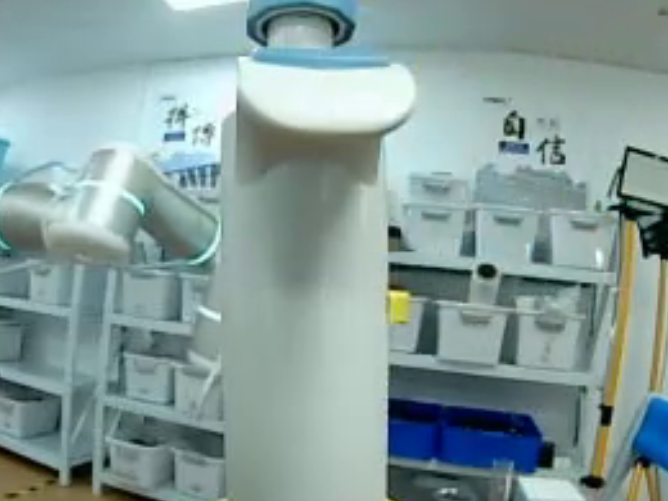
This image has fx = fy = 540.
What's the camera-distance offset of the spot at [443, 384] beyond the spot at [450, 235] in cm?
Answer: 35 centimeters.
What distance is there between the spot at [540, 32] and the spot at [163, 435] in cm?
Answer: 297 centimeters.
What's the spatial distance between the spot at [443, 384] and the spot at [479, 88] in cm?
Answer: 159 centimeters.
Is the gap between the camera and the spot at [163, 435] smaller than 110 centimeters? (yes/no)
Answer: No.
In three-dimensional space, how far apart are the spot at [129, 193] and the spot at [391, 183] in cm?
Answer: 215 centimeters.
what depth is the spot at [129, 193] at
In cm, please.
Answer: 80 centimeters.
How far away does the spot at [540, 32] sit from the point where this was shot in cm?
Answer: 254 centimeters.
